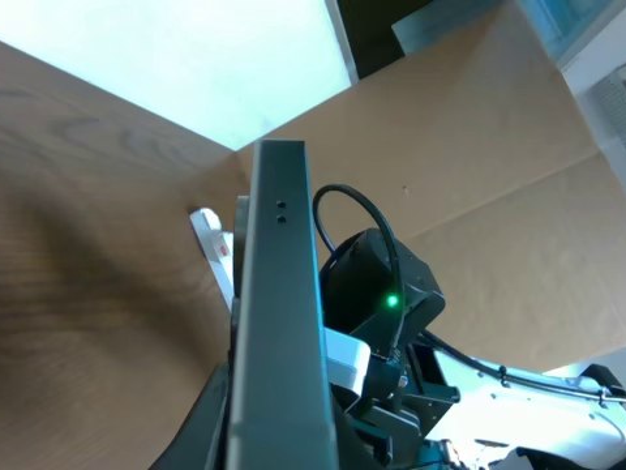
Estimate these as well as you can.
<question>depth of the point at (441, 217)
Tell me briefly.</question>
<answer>Measured from the camera, the point at (441, 217) is 1052 mm away.</answer>
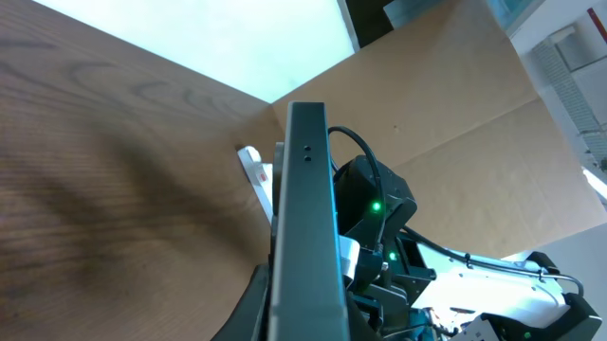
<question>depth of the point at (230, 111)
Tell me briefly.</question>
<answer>Measured from the camera, the point at (230, 111) is 813 mm away.</answer>
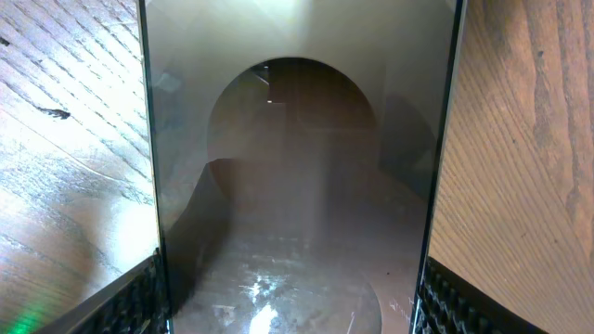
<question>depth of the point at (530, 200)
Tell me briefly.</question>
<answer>Measured from the camera, the point at (530, 200) is 220 mm away.</answer>
